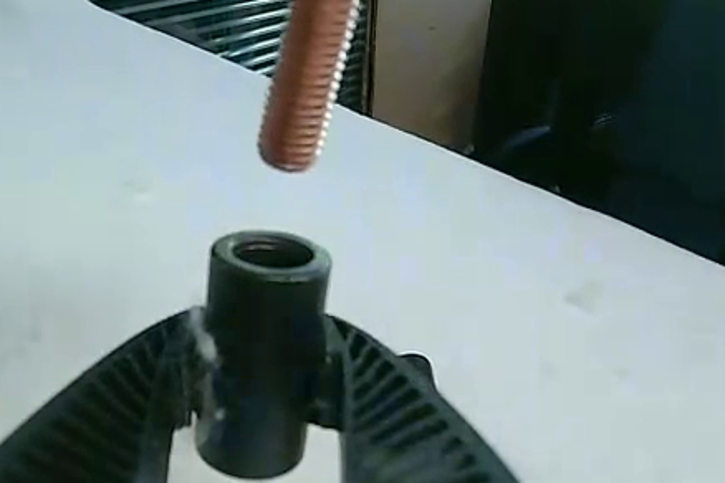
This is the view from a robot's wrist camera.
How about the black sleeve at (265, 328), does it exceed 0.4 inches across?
Yes
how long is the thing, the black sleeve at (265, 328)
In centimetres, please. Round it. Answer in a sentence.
Tip to tip, the black sleeve at (265, 328) measures about 4 centimetres.
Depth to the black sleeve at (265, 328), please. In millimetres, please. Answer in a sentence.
The estimated depth of the black sleeve at (265, 328) from the camera is 121 millimetres.
